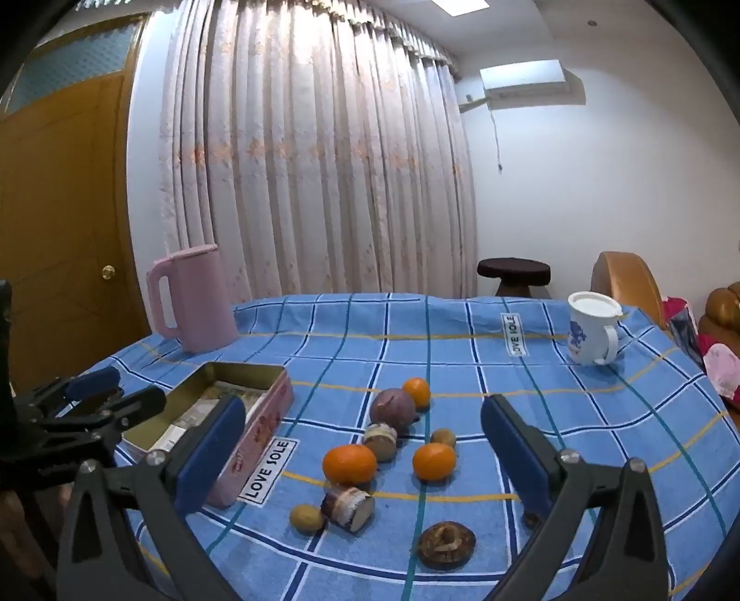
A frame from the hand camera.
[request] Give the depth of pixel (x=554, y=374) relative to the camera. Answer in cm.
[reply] Somewhere near 34.1 centimetres.
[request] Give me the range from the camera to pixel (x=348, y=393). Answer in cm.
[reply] Its depth is about 36.9 centimetres.
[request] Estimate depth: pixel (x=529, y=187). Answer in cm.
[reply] Somewhere near 201.4 centimetres.
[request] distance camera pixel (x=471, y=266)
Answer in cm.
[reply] Pixel (x=471, y=266) sits about 249.6 centimetres away.
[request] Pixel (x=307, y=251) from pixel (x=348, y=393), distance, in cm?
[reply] Just about 118.5 centimetres.
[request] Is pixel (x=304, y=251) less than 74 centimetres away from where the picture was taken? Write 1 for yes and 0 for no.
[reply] 0
